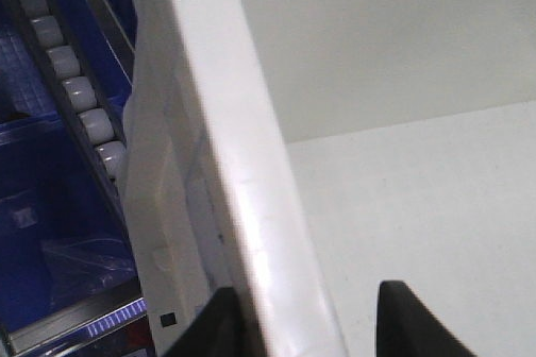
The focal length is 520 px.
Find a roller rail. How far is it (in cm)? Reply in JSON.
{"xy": [74, 86], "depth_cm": 48.8}
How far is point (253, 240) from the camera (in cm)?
9.6
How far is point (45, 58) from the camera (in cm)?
48.2
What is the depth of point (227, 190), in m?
0.10
